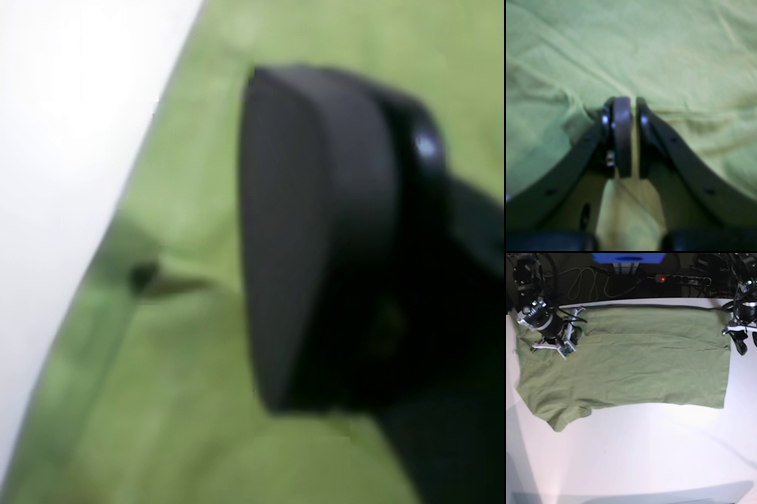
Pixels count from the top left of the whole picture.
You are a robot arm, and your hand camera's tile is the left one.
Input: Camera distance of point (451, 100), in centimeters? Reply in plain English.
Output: Point (451, 100) appears at a camera distance of 26.9 centimeters.
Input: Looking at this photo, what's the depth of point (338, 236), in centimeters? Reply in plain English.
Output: The estimated depth of point (338, 236) from the camera is 8.6 centimeters.
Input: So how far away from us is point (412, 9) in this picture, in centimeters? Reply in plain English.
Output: The z-distance from the camera to point (412, 9) is 27.6 centimeters.
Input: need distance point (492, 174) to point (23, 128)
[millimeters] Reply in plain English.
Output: Measured in 3D, the distance from point (492, 174) to point (23, 128) is 142 millimeters.
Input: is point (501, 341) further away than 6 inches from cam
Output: Nope
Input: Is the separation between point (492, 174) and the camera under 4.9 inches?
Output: Nope
